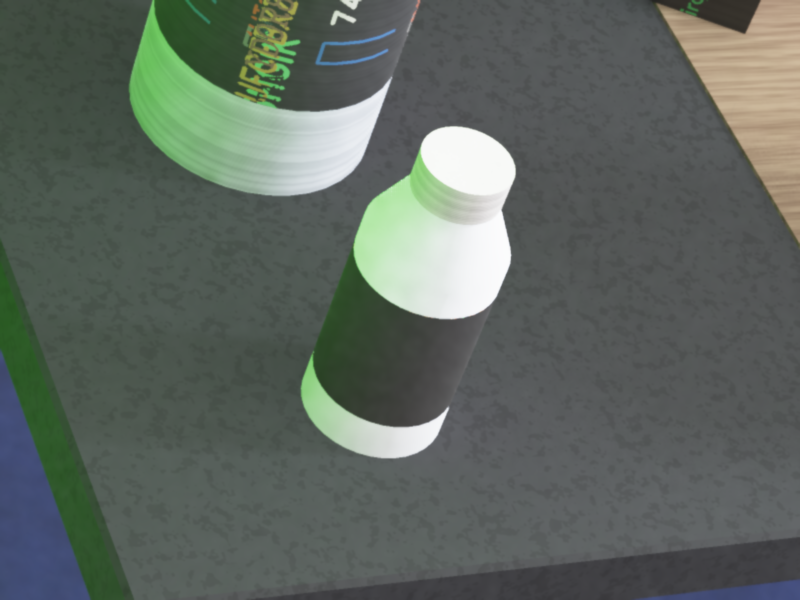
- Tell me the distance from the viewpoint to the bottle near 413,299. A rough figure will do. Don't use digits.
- Nine hundred fifty millimetres
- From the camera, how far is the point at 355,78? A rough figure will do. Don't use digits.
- One thousand forty-six millimetres
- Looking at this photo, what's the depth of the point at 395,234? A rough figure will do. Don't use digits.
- Nine hundred forty-seven millimetres
